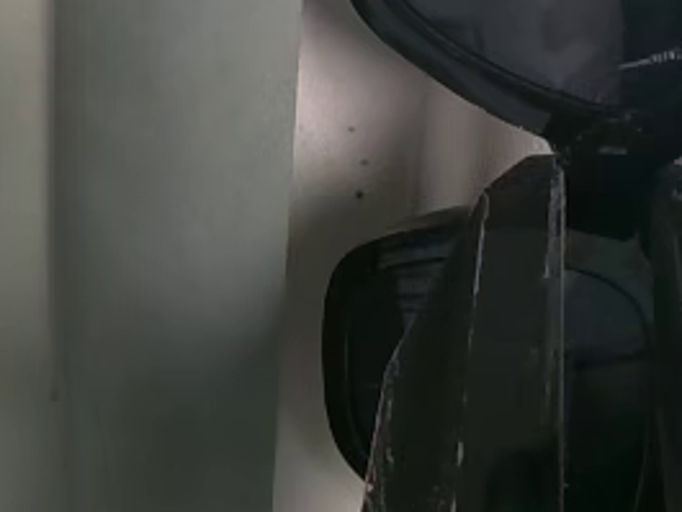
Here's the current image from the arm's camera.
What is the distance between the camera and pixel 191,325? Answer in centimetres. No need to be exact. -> Approximately 13 cm.
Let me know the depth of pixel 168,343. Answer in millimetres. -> 130 mm.
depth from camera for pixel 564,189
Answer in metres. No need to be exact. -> Pixel 564,189 sits about 0.12 m away.
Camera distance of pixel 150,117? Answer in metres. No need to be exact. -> Somewhere near 0.12 m.
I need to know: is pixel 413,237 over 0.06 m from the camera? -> Yes.
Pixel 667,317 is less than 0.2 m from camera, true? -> Yes.
